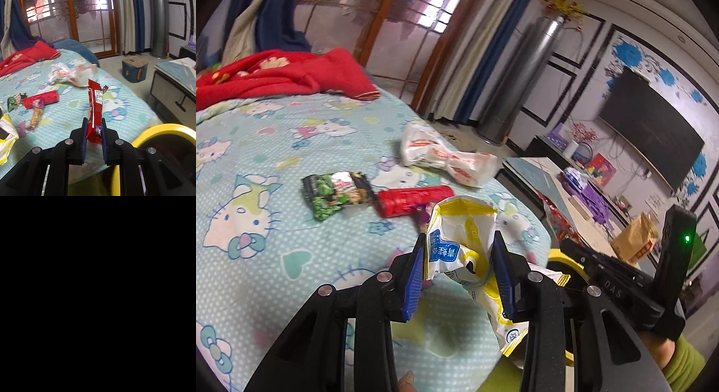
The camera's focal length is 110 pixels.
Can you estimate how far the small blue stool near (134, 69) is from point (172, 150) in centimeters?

103.7 cm

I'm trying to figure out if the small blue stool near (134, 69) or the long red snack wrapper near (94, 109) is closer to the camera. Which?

The long red snack wrapper

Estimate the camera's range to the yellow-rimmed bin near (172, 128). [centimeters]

22.0 cm

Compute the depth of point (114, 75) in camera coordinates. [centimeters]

143.8 cm

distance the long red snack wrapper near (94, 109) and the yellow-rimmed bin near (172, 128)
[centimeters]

23.3 cm

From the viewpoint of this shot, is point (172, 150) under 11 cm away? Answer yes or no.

No

